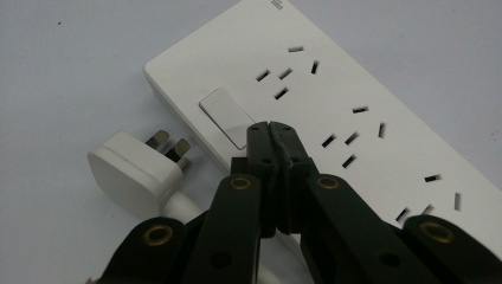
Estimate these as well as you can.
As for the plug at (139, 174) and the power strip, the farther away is the power strip.
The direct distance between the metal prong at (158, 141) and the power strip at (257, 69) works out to 2.4 inches.
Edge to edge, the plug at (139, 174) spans 1.3 inches.
